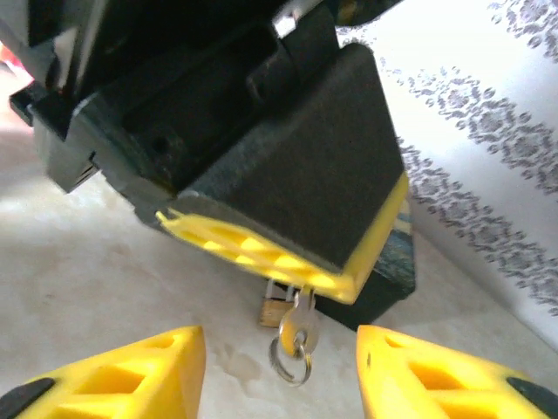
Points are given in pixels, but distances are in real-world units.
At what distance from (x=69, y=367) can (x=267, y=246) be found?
4.7 cm

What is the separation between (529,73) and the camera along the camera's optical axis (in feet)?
1.519

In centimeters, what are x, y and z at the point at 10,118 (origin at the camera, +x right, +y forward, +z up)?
(-28.6, 36.1, 10.1)

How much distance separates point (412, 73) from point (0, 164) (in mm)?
554

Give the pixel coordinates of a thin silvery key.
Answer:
(303, 326)

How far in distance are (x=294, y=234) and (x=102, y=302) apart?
0.843 feet

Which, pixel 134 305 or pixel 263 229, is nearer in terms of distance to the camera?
pixel 263 229

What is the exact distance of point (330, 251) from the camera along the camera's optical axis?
73mm

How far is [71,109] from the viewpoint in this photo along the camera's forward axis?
0.067m

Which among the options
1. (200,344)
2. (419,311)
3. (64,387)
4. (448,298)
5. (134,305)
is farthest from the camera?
(448,298)

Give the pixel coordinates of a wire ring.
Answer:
(290, 365)

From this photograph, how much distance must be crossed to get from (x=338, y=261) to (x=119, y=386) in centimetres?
5.4

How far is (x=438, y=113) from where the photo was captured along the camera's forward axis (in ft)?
1.774

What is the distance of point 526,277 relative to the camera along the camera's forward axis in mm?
536

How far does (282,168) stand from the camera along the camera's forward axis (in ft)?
0.215

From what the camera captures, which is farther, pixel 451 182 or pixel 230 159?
pixel 451 182

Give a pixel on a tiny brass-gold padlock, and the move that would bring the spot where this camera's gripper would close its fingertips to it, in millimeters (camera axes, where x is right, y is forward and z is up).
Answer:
(274, 309), offset (-5, 222, -53)

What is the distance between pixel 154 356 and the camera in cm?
7.2

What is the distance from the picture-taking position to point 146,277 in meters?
0.303

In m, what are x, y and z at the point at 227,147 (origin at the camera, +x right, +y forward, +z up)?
(-0.010, 0.065, 0.013)
